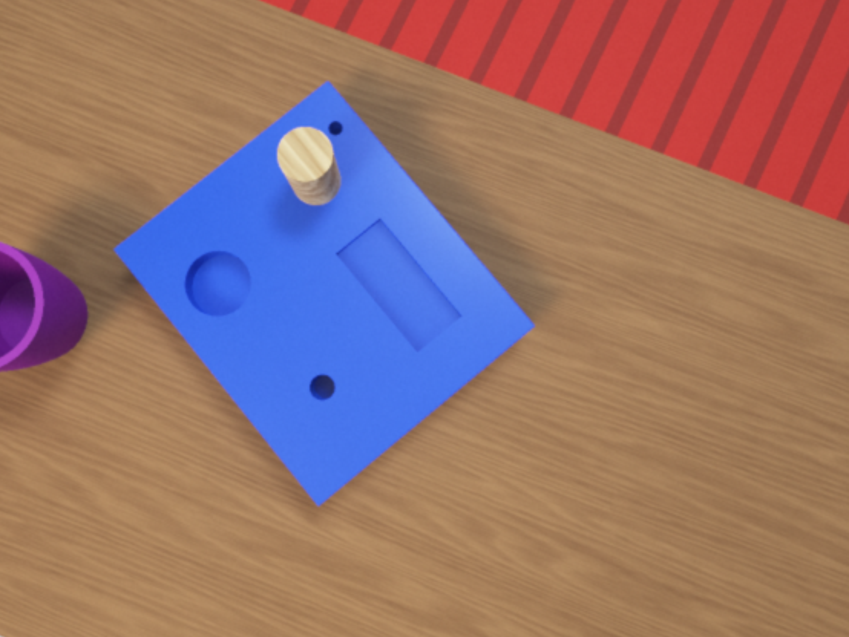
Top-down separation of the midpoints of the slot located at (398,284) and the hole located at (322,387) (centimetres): 5.3
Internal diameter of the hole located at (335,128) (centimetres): 0.6
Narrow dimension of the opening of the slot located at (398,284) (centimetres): 2.4
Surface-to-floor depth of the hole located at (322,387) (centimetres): 1.7
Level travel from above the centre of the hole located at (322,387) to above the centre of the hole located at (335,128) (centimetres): 11.1
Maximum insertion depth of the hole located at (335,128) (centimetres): 0.9
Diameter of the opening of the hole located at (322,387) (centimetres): 1.1
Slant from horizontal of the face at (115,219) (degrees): 0
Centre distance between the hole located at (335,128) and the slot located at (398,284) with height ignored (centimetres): 7.3
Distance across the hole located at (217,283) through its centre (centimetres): 2.8
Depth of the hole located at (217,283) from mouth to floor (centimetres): 1.0
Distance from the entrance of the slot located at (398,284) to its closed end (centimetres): 0.4
